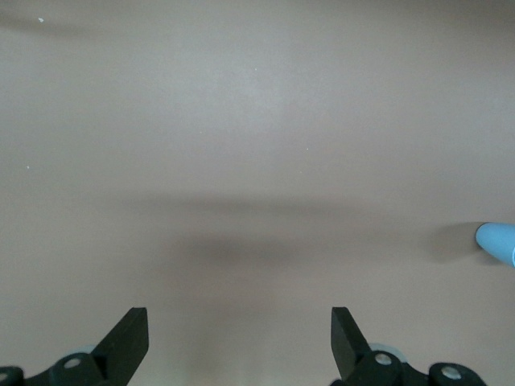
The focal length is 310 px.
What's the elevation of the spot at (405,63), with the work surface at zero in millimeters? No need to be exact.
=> 0
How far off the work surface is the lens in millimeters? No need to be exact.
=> 564
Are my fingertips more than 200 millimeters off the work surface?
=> yes
